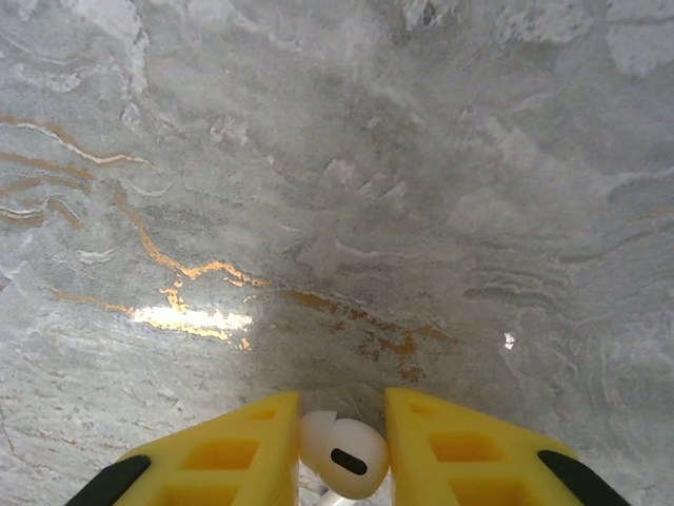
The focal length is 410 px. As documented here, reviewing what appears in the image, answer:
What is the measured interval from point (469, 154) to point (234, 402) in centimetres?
7.6

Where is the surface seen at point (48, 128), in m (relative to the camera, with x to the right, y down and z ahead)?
(-0.059, -0.025, 0.082)

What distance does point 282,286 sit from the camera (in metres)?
0.09

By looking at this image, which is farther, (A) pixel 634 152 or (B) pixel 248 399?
(B) pixel 248 399

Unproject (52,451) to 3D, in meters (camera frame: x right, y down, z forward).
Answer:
(-0.078, 0.054, 0.111)

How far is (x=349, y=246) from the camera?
82 millimetres

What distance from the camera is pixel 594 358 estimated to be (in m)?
0.08

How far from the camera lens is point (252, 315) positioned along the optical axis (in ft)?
0.30

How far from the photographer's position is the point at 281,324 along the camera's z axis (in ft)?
0.29

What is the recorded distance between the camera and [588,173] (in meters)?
0.07

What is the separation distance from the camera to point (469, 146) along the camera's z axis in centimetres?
7.4

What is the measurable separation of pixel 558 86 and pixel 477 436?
0.06m

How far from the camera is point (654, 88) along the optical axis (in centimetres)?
6.7

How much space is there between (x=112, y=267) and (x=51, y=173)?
2.3cm

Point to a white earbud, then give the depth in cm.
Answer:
(348, 461), 8.6 cm

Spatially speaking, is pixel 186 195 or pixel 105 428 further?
pixel 105 428

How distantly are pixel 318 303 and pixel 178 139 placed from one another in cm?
4.3
